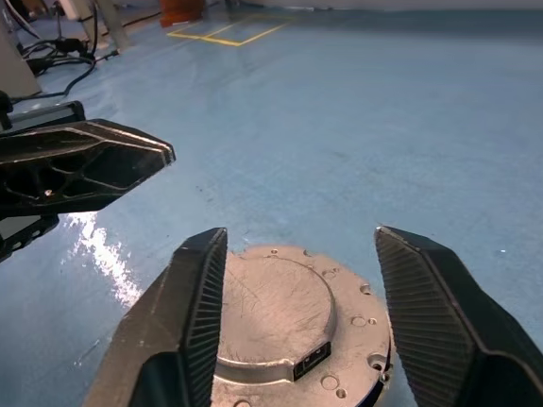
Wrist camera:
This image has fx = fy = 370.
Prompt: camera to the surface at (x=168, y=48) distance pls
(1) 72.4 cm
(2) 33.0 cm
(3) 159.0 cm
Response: (1) 72.4 cm

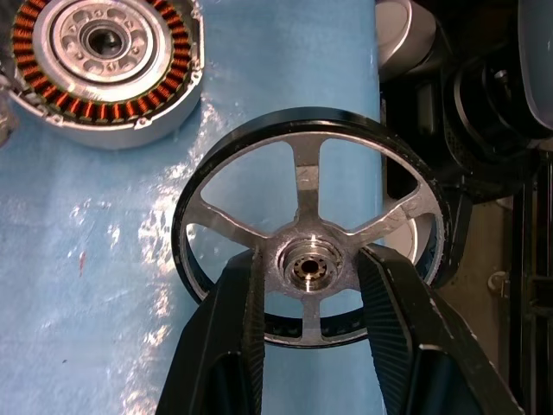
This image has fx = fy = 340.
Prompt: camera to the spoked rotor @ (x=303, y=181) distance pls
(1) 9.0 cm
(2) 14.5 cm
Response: (1) 9.0 cm

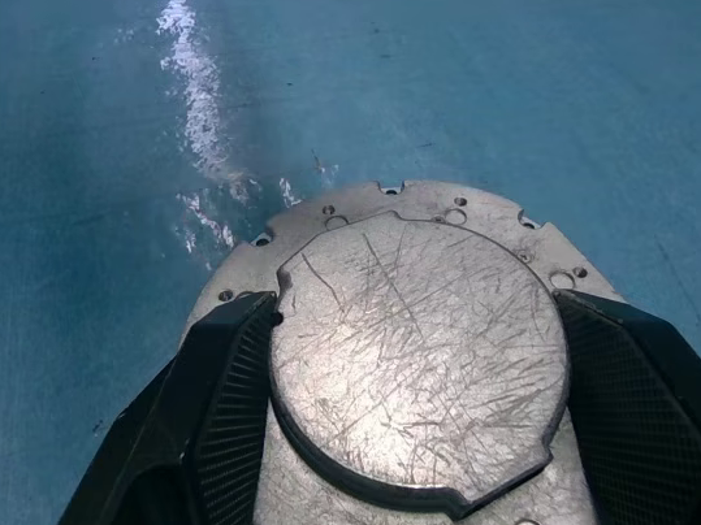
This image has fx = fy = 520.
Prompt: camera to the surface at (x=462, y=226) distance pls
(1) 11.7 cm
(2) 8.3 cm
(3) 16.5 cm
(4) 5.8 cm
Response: (1) 11.7 cm

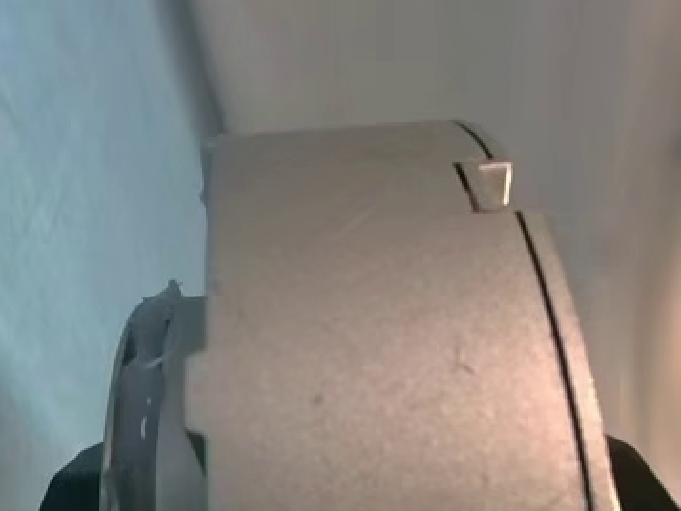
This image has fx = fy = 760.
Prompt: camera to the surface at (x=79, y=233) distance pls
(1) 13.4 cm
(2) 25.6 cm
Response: (2) 25.6 cm

